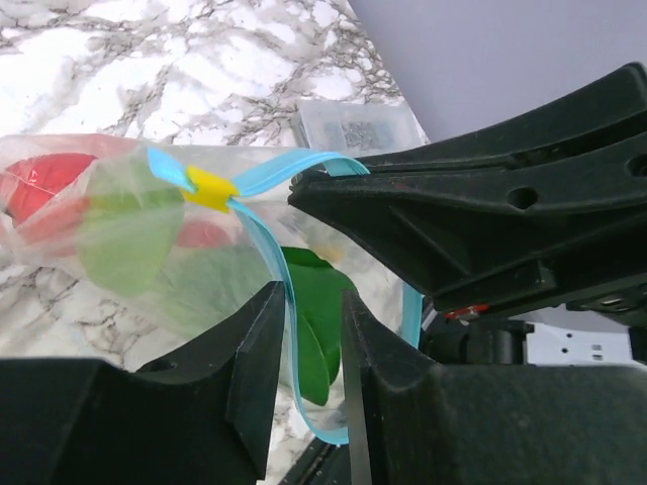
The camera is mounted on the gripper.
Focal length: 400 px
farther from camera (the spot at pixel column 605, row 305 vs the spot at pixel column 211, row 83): the spot at pixel column 211, row 83
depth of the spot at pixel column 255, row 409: 9 cm
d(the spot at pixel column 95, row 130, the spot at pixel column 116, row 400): 41 cm
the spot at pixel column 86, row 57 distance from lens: 38 cm
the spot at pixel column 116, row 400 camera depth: 4 cm
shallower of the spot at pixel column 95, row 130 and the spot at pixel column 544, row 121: the spot at pixel column 544, row 121
